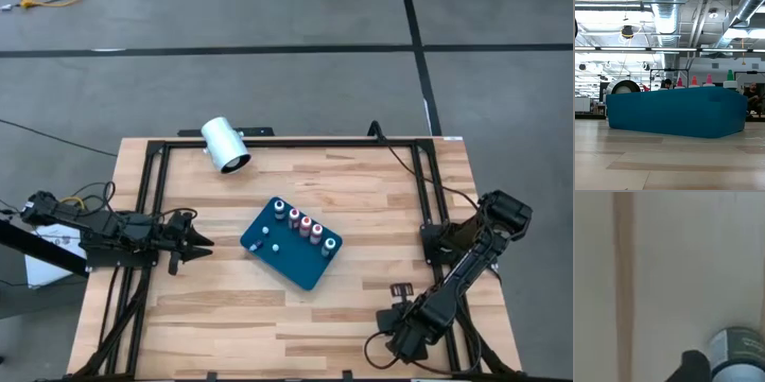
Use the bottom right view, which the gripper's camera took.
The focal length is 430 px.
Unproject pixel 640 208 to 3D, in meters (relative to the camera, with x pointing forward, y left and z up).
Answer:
(0.126, 0.008, 0.023)

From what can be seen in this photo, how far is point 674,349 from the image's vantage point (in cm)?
13.9

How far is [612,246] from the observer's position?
0.131 meters

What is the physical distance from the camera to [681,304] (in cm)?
13.4

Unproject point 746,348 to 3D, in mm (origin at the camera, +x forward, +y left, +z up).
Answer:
(118, -21, -17)

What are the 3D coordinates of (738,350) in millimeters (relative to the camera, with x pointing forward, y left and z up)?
(116, -19, -18)

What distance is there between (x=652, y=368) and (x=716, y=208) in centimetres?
5.6

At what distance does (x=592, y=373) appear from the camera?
0.145 metres

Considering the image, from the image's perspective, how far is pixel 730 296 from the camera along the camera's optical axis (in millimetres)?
131

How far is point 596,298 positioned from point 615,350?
0.019 m

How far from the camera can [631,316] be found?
0.450 ft

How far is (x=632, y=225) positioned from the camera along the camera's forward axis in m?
0.128

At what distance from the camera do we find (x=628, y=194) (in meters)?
0.125

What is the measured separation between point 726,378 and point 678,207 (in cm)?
5.1

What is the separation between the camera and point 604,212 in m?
0.128
